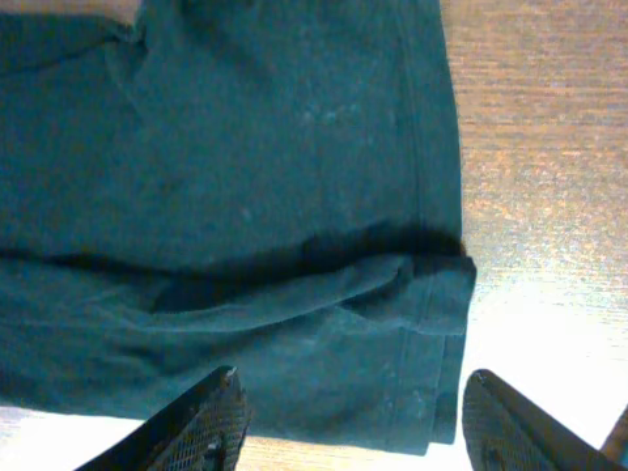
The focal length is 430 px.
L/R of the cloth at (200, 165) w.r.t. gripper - left
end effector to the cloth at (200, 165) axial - 17 centimetres
